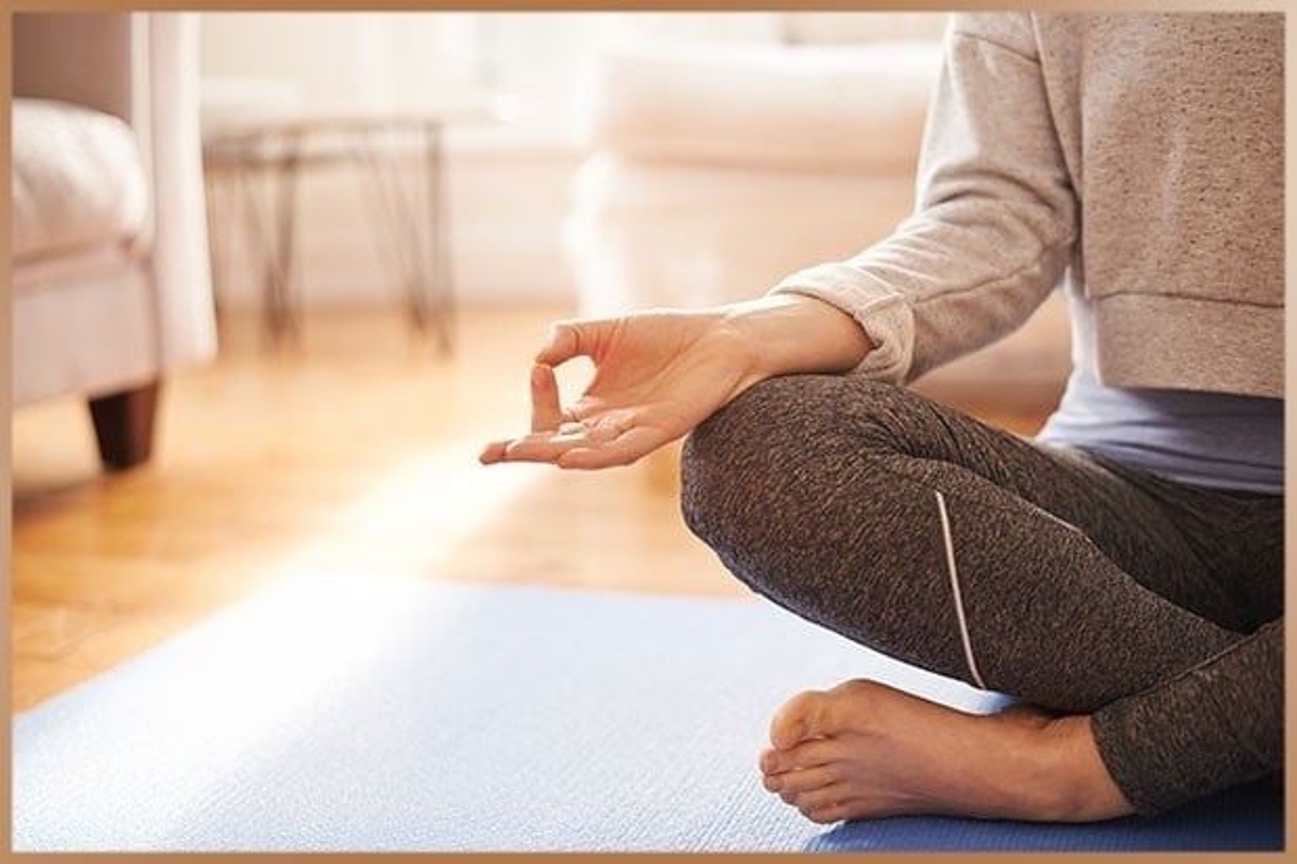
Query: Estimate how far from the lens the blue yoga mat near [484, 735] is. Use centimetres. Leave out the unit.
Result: 205.6
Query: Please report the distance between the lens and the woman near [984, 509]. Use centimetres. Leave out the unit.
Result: 176.6
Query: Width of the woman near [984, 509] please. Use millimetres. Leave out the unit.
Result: 463
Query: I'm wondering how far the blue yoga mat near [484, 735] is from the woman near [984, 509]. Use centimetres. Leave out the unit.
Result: 46.2
